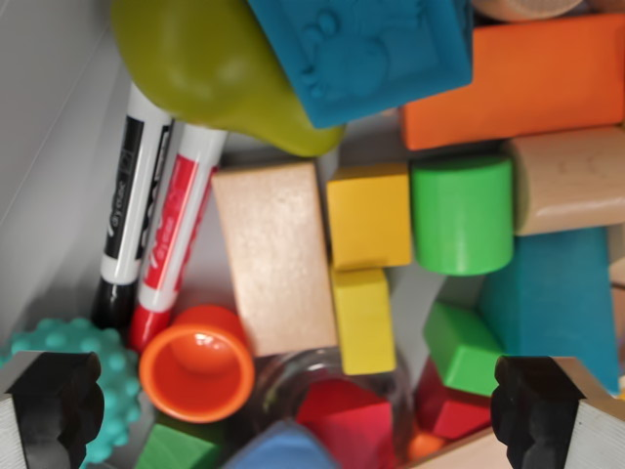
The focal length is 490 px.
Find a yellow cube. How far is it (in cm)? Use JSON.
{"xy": [367, 195], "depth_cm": 20.4}
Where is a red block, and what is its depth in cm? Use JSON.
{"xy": [452, 414], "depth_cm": 23.3}
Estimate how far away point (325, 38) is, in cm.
15.1
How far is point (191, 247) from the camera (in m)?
0.235
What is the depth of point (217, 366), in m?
0.256
